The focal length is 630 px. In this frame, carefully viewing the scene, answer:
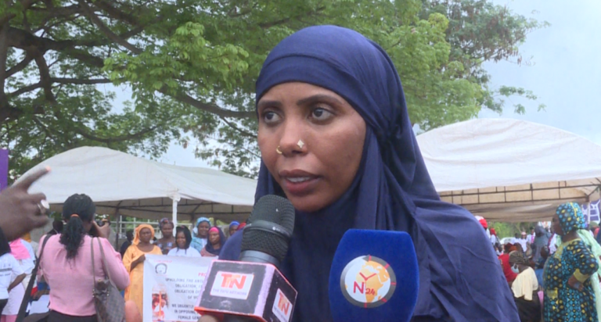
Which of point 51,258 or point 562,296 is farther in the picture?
point 562,296

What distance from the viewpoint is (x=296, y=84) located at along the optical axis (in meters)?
1.50

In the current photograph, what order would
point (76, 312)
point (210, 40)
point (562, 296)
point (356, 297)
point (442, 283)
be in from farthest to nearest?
point (210, 40) → point (562, 296) → point (76, 312) → point (442, 283) → point (356, 297)

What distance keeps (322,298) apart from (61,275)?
170 inches

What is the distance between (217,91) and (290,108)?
9963mm

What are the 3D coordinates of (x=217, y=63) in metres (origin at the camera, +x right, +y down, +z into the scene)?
(-1.20, -1.42, 9.18)

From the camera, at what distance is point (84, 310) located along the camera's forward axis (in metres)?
5.32

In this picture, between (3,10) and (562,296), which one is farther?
(3,10)

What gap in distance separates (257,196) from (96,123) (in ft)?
46.0

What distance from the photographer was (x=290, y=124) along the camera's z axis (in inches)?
58.8

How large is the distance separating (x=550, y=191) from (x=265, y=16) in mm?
6749

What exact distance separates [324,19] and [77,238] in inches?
257

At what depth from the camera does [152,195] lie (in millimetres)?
9766

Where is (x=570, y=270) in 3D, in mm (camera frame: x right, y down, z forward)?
(2700, 1093, 6309)

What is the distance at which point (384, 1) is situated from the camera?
10938 millimetres

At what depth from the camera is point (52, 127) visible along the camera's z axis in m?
13.9

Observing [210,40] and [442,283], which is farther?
[210,40]

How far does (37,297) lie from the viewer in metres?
7.40

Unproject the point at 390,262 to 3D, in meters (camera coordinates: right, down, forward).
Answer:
(0.17, 0.20, 1.21)

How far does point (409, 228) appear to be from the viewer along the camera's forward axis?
5.00 ft

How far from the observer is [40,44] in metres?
12.4

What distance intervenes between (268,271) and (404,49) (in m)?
11.0

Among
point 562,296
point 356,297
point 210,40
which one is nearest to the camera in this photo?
point 356,297
